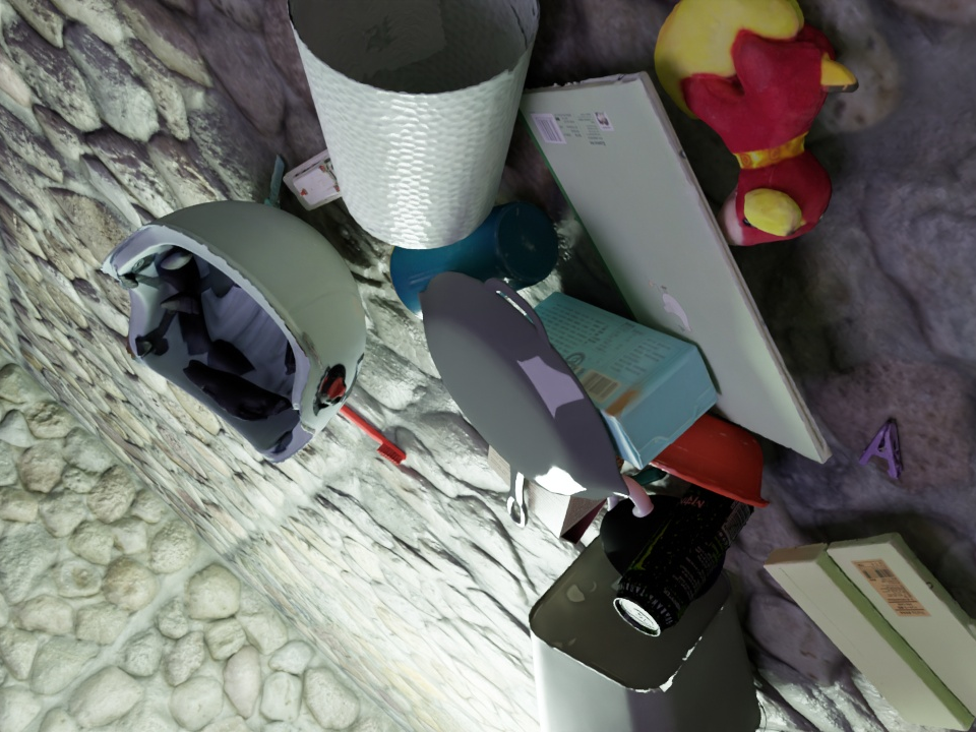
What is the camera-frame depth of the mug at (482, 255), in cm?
69.1
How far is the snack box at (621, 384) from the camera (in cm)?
65.5
